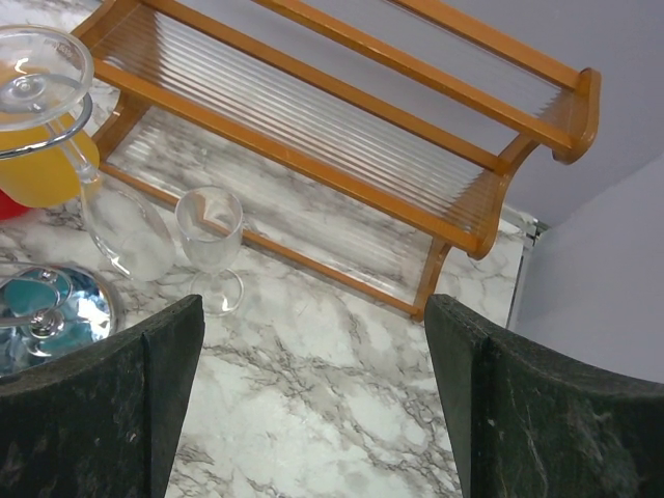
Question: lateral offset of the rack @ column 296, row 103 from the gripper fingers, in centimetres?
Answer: 3.6 cm to the left.

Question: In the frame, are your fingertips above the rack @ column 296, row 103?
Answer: No.

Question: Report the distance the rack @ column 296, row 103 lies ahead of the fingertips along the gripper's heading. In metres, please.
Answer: 0.405 m.

